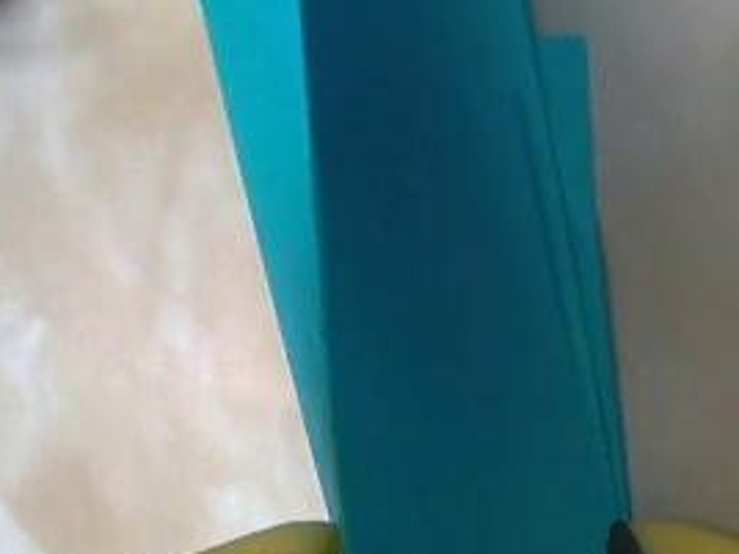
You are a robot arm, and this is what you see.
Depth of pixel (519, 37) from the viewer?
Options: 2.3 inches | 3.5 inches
3.5 inches

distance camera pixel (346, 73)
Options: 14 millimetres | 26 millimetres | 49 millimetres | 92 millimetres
92 millimetres

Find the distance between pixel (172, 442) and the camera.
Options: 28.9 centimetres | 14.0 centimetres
14.0 centimetres

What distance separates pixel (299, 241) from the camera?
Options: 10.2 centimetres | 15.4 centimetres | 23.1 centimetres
10.2 centimetres

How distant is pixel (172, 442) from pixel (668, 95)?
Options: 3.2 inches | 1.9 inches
3.2 inches

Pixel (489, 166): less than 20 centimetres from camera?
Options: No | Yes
Yes

